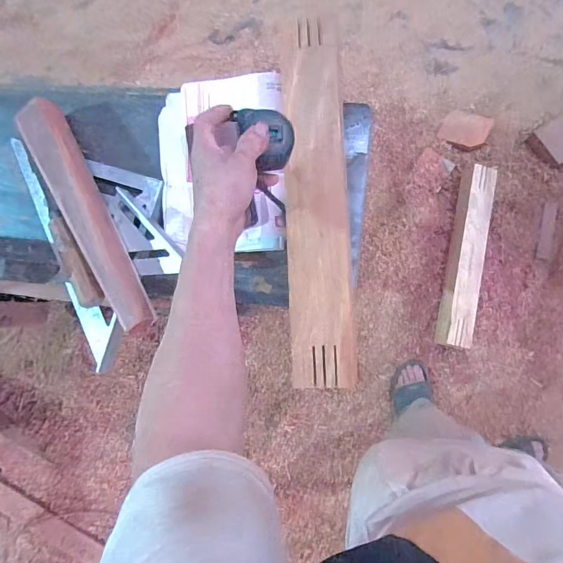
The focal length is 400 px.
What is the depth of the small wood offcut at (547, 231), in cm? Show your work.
Endpoints: (551, 200), (542, 261)
Actual span ≈ 18.7 cm
Span in the image = √((551 - 542)² + (261 - 200)²) = 62 px
Distance from the camera = focal length × actual span / span in the image = 400 × 18.7 / 62 = 120.6 cm
